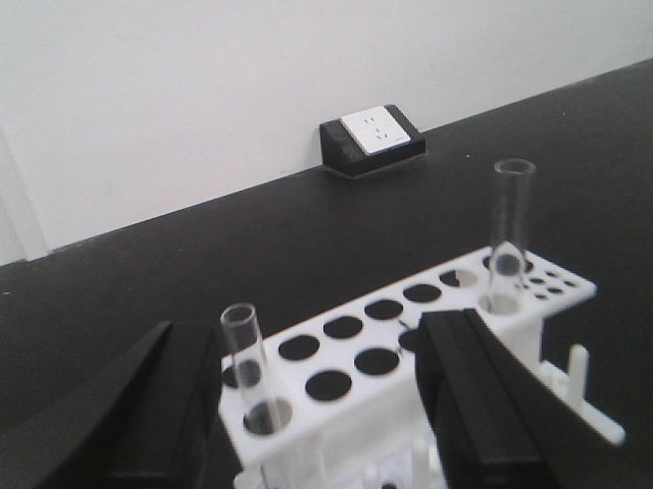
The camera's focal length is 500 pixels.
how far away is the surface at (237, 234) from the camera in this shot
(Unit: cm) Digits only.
63.1
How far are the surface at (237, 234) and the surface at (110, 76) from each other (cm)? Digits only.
25.0
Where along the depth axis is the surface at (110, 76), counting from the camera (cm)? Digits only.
62.6
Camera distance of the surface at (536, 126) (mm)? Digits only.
877
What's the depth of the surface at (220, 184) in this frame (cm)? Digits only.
75.2
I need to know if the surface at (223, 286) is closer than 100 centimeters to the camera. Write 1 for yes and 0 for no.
1
